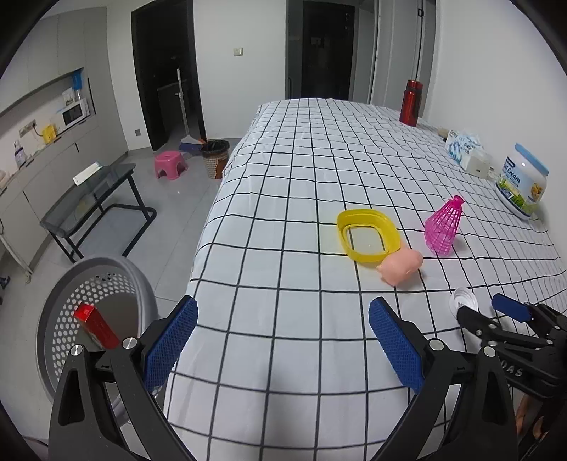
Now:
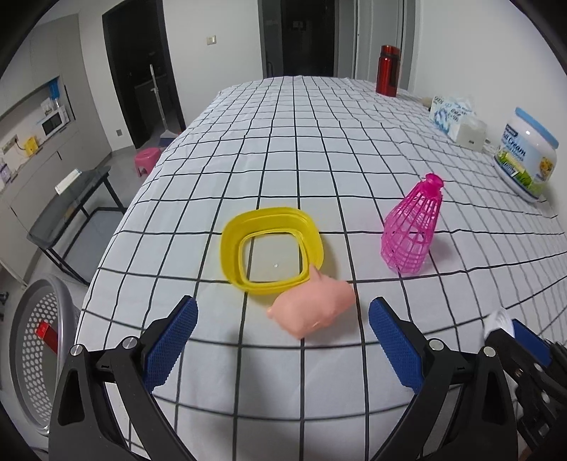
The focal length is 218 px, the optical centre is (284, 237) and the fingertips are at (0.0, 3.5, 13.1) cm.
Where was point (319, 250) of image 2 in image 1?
[396, 236]
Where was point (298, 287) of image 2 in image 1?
[395, 253]
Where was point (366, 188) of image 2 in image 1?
[410, 203]
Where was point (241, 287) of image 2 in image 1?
[354, 257]
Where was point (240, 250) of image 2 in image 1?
[344, 235]
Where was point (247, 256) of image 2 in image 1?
[349, 239]
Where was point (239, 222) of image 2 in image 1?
[342, 216]
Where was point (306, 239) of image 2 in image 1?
[384, 231]
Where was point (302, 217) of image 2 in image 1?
[381, 217]
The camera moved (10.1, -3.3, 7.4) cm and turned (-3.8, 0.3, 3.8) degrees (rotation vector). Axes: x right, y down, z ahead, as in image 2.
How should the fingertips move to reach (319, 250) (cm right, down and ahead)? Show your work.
Match in image 1: (396, 236)
Lens distortion: too large to triangulate
Estimated depth ≈ 14.7 cm
Right of the camera = (x - centre x) × depth / focal length = (319 - 284) × 14.7 / 218 = 2.4 cm
Down from the camera = (y - centre y) × depth / focal length = (250 - 237) × 14.7 / 218 = 0.9 cm
From the fingertips = (right, down, depth) - fingertips = (2.4, 0.9, 14.7) - (0.0, 3.5, 13.1) = (2.4, -2.6, 1.6) cm
Would closing now pinch that exact spot? no
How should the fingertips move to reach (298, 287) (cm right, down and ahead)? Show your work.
Match in image 1: (395, 253)
Lens distortion: too large to triangulate
Estimated depth ≈ 11.8 cm
Right of the camera = (x - centre x) × depth / focal length = (298 - 284) × 11.8 / 218 = 0.8 cm
Down from the camera = (y - centre y) × depth / focal length = (287 - 237) × 11.8 / 218 = 2.7 cm
From the fingertips = (right, down, depth) - fingertips = (0.8, 2.7, 11.8) - (0.0, 3.5, 13.1) = (0.8, -0.8, -1.3) cm
Would closing now pinch that exact spot? maybe
